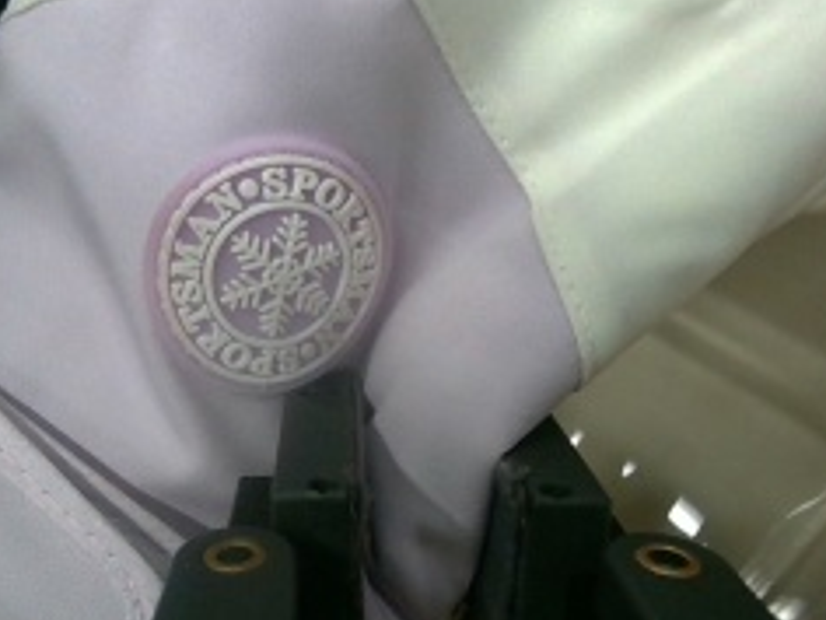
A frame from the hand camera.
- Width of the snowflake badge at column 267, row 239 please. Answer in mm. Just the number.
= 26
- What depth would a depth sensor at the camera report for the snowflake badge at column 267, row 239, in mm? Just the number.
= 83
